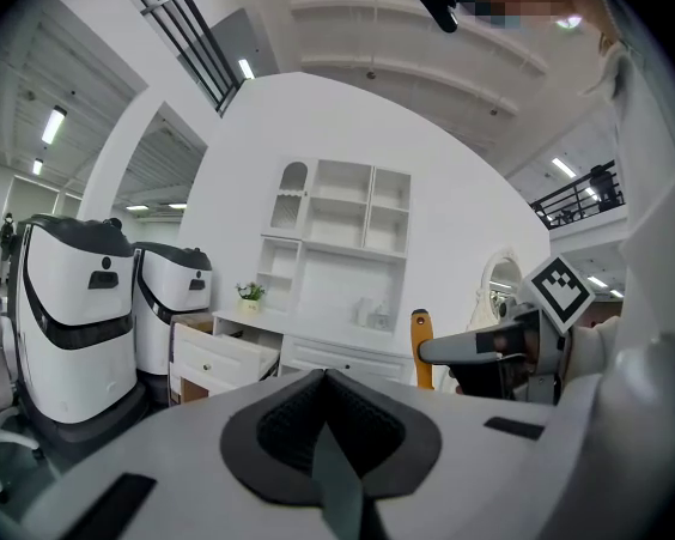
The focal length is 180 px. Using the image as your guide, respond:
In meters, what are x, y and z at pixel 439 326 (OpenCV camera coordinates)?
(0.821, 0.438, 1.303)

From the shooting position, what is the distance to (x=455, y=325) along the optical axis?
4.277 ft

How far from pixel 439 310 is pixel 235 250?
5.764ft

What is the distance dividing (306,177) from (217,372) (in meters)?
1.254

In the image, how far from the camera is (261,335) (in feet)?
4.174

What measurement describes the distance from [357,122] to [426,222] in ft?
3.939

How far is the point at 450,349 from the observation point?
5.74 inches

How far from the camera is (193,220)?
147.2 cm

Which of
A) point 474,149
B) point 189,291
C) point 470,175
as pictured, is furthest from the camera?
point 474,149

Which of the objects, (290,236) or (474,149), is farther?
(474,149)

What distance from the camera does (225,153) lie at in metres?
1.562

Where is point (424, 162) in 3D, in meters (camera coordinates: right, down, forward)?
(0.805, -1.000, 1.474)

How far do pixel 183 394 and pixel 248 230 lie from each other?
128.2cm

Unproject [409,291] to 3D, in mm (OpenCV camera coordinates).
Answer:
(557, 161, 1335)

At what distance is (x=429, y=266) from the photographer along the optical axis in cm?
135.7

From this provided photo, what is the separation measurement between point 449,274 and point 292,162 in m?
1.502

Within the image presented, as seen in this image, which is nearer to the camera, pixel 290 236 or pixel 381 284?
pixel 290 236

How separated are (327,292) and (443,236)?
105.5 centimetres

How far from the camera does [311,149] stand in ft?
4.932

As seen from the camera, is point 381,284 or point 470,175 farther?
point 470,175

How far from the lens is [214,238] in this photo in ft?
4.690

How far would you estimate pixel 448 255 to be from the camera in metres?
1.367

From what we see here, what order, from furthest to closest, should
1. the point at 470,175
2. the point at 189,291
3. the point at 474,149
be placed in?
1. the point at 474,149
2. the point at 470,175
3. the point at 189,291
